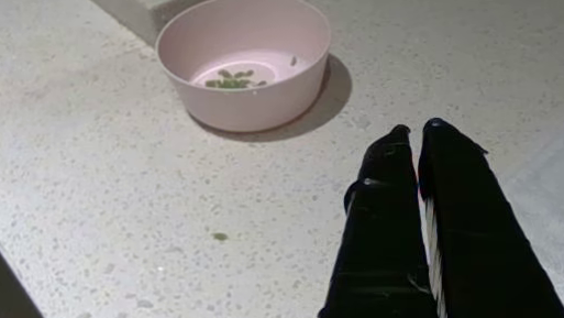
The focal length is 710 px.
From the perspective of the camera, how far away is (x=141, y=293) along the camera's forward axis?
399 millimetres

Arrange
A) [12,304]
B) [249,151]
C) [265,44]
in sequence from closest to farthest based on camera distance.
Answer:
[249,151] < [265,44] < [12,304]

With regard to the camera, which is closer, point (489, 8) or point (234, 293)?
point (234, 293)

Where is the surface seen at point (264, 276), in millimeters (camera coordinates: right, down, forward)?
(-9, 65, 395)

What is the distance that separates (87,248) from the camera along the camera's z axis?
16.87 inches

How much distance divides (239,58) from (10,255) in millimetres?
217

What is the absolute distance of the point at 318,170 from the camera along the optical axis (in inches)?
17.88

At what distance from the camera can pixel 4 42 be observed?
0.611 metres

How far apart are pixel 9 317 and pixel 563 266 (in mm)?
495

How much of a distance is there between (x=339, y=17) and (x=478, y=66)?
0.428ft

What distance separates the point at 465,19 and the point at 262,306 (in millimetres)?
311

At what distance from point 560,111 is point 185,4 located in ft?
0.967

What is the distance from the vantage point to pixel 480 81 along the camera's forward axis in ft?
1.647

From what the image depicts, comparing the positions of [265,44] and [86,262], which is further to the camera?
[265,44]

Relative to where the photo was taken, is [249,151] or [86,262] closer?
[86,262]

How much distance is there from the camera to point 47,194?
1.534 ft

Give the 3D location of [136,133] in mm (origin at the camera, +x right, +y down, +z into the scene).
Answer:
(-98, -16, 503)

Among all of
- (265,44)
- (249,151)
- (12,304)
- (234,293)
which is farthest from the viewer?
(12,304)

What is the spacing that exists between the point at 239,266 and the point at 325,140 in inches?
4.51

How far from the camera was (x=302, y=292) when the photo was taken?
1.255 feet

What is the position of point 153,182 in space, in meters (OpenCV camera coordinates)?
(-0.080, 0.015, 0.464)

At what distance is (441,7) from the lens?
58.3 centimetres

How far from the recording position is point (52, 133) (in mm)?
514
